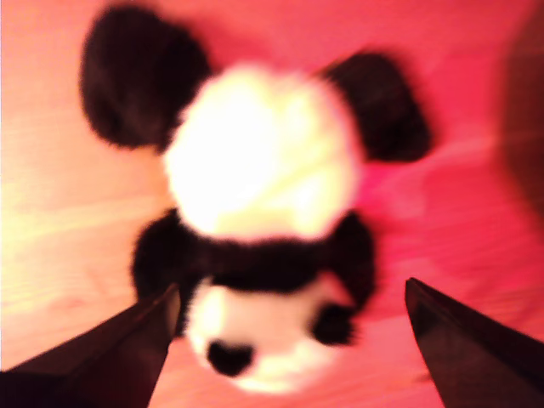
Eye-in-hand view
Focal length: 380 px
<question>Depth to pixel [132, 37], please. Roughly is fine. Tell me briefly.</question>
<answer>16 cm or so.</answer>
<question>Estimate the distance from the camera to the panda seen at [264, 222]. Roughly is fine. Tell me briefly.</question>
<answer>About 15 cm.</answer>
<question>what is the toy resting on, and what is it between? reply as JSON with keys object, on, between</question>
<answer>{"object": "plush panda", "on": "flat surface", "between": "gripper fingers"}</answer>
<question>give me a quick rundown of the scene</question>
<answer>A black and white plush panda lies on a flat surface with its head toward the bottom of the image, between two dark gripper fingers. The lighting is strongly pink-red, the image is blurry, and the panda's white fur is overexposed. There's also a dark shape cut off at the right edge that I can't identify.</answer>
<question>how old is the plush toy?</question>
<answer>Can't tell its age from this photo.</answer>
<question>Distance of pixel [164, 112] from the lens? Roughly is fine. Tell me briefly.</question>
<answer>Depth: 15 cm.</answer>
<question>Camera-to-pixel [330, 99] range? Roughly is fine. Tell me briefly.</question>
<answer>16 cm.</answer>
